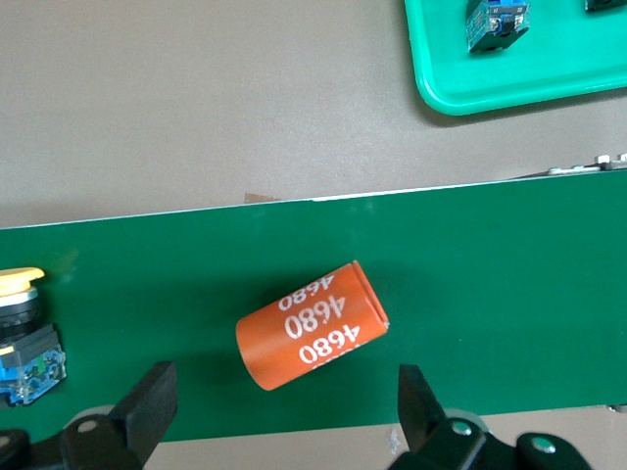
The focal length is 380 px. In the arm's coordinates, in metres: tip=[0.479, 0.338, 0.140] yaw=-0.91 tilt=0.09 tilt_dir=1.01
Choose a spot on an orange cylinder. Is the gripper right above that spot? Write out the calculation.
Orange cylinder: at (329, 317)
Going straight down, the gripper lands at: (295, 356)
Error right in the image ≈ 0.017 m
Error up in the image ≈ 0.019 m
Image right, in the arm's axes = (cos(yaw), sin(yaw)) = (cos(-0.91), sin(-0.91)) = (0.614, -0.790)
Image up, in the arm's axes = (-sin(yaw), cos(yaw)) = (0.790, 0.614)
Move = error right * image right + error up * image up = 0.017 * (0.614, -0.790) + 0.019 * (0.790, 0.614) = (0.025, -0.002) m
New position = tip + move = (0.479, 0.338) + (0.025, -0.002) = (0.504, 0.336) m
Distance to move = sqrt(0.025^2 + (-0.002)^2) = 0.025 m
Lined up (within 0.02 m)? 0.025 >= 0.02, so no
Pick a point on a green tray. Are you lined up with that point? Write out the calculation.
Green tray: at (571, 54)
Going straight down, the gripper lands at: (295, 356)
Error right in the image ≈ 0.210 m
Error up in the image ≈ 0.195 m
Image right, in the arm's axes = (cos(yaw), sin(yaw)) = (cos(-0.91), sin(-0.91)) = (0.614, -0.790)
Image up, in the arm's axes = (-sin(yaw), cos(yaw)) = (0.790, 0.614)
Move = error right * image right + error up * image up = 0.210 * (0.614, -0.790) + 0.195 * (0.790, 0.614) = (0.283, -0.046) m
New position = tip + move = (0.479, 0.338) + (0.283, -0.046) = (0.762, 0.292) m
Distance to move = sqrt(0.283^2 + (-0.046)^2) = 0.287 m
Lined up (within 0.02 m)? 0.287 >= 0.02, so no
